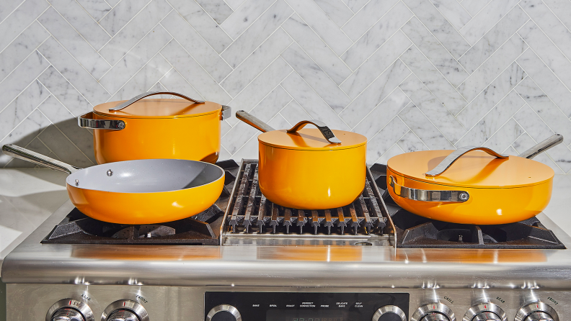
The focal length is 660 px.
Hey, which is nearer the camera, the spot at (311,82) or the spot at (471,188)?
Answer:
the spot at (471,188)
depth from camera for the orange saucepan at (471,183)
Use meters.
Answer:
1.063 m
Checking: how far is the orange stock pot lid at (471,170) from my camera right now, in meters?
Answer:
1.135 m
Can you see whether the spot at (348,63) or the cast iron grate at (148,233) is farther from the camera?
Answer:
the spot at (348,63)
